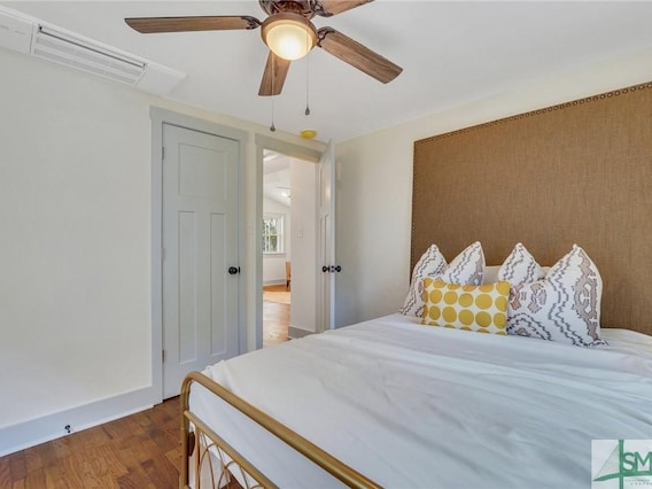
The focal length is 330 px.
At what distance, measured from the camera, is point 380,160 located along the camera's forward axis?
320cm

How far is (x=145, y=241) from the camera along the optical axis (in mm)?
2501

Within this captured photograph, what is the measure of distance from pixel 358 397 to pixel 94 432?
208 cm

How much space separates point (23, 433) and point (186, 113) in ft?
7.73

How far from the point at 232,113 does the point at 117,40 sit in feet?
3.45

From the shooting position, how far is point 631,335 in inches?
63.7

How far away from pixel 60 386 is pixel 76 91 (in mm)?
1883

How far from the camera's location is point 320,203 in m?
3.55

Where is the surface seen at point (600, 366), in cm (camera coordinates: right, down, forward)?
(107, 48, 123)

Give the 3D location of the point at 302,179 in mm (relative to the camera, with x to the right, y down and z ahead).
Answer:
(-280, -804, 4106)

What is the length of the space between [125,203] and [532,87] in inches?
118

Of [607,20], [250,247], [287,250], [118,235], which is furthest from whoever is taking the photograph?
[287,250]

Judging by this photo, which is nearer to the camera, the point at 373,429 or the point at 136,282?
the point at 373,429

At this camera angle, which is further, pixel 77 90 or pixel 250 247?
pixel 250 247

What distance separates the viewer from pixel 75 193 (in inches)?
87.2

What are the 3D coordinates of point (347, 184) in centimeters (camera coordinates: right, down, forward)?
(24, -65, 354)

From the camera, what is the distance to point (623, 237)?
1824 millimetres

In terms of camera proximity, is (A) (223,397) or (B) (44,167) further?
(B) (44,167)

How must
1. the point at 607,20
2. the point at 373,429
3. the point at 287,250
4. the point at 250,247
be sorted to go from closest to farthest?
the point at 373,429, the point at 607,20, the point at 250,247, the point at 287,250

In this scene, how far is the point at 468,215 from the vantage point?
2.49 meters

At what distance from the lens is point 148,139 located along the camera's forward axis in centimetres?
251

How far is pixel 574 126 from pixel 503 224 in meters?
0.74

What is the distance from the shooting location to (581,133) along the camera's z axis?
6.51 feet
